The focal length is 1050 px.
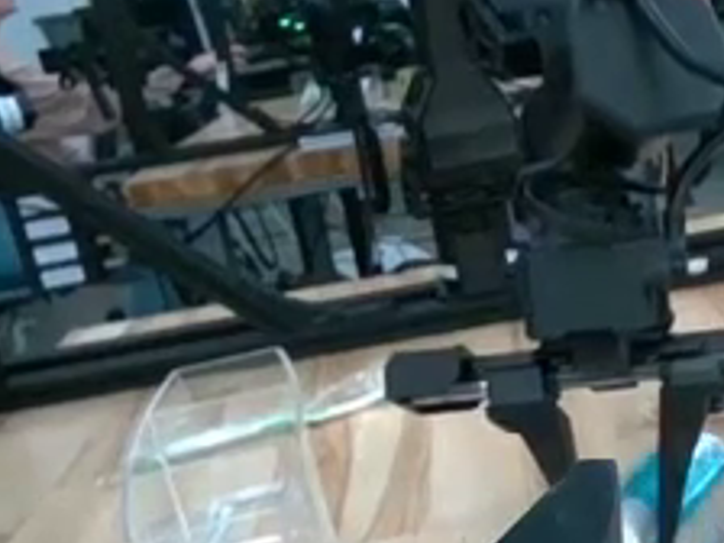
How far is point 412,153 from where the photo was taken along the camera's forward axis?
73.1 centimetres

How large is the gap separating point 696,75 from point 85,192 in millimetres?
492

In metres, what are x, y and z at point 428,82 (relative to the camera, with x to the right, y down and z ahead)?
(0.046, -0.122, 0.702)

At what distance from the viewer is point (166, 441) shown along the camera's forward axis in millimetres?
681

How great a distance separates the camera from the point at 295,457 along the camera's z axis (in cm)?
61.2

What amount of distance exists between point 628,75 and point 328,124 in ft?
4.974

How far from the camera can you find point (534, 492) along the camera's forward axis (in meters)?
0.504

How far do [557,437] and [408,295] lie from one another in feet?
1.271

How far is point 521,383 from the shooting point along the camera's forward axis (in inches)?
16.55

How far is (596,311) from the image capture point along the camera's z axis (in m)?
0.397

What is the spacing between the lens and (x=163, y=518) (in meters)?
0.581

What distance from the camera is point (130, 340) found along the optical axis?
84.0 cm

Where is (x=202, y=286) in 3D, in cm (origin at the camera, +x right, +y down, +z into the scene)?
(-10.4, 1.1, 77.0)

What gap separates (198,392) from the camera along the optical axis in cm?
75.5

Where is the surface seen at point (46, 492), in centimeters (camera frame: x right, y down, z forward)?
(-17.2, 12.6, 64.4)
